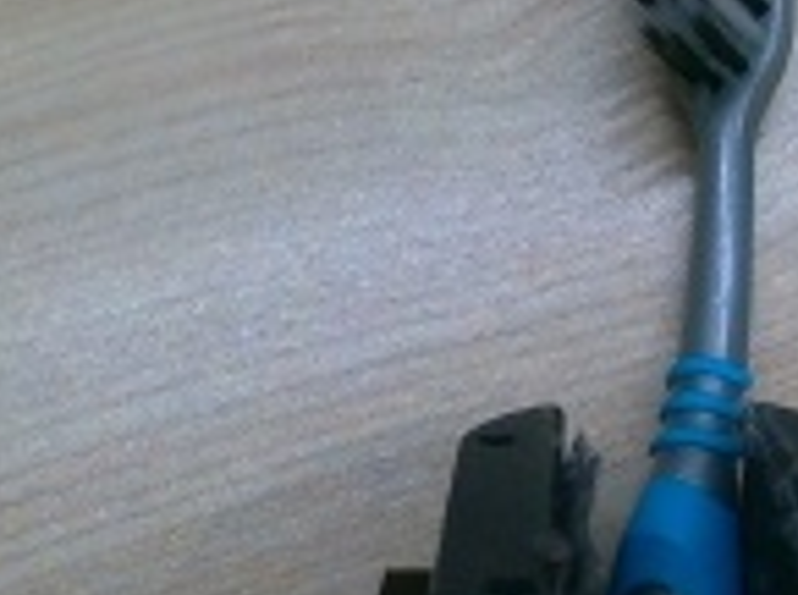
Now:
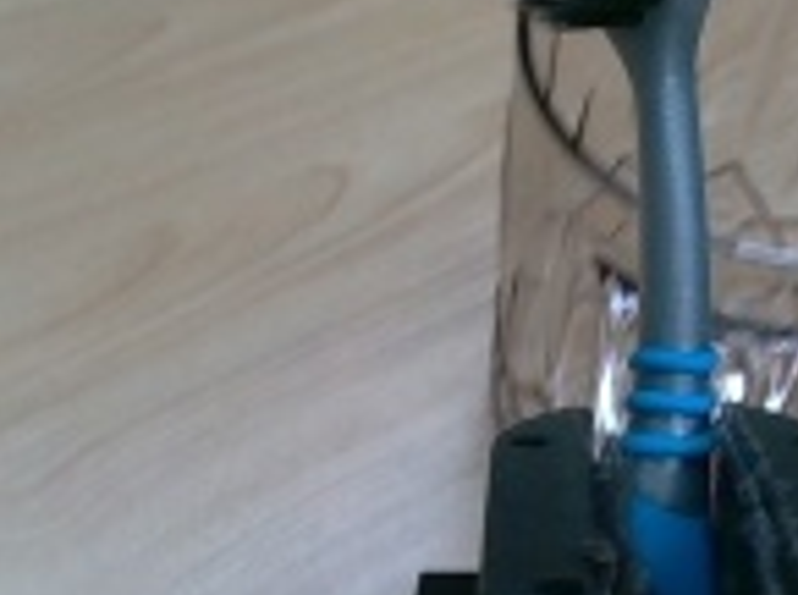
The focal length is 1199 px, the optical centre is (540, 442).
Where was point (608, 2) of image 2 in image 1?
moved
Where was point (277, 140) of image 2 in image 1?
out of view
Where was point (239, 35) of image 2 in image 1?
out of view
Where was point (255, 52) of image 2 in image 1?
out of view
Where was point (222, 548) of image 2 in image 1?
out of view
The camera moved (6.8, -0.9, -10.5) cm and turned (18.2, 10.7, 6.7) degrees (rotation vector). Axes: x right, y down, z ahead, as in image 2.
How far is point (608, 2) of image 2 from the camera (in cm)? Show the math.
Same point in image 1: it moved, so can't triangulate
Depth by eye ≈ 9.7 cm
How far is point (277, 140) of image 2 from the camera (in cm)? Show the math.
Same point in image 1: out of view, so can't triangulate
Depth by eye ≈ 28.1 cm
